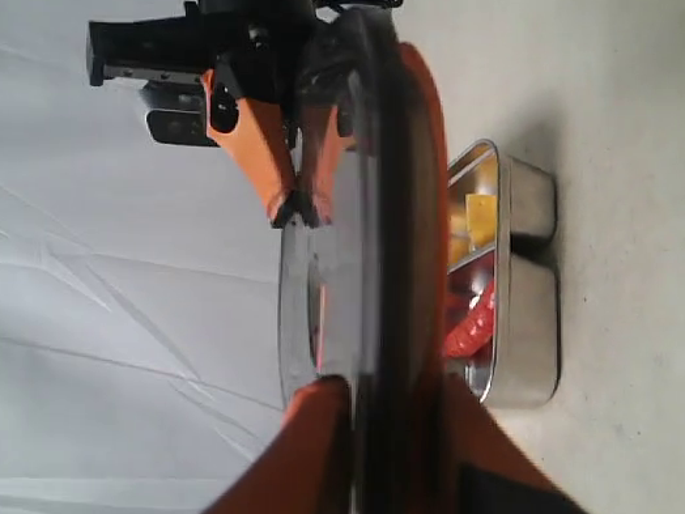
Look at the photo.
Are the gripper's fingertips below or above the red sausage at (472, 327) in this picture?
Below
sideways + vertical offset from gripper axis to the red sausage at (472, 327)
Right 7.2 cm, down 17.0 cm
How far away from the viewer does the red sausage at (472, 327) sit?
~52.9 cm
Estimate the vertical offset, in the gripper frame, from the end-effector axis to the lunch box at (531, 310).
Down 12.5 cm
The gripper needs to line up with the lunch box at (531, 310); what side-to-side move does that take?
Right 10.3 cm
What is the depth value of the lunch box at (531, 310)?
~45.4 cm
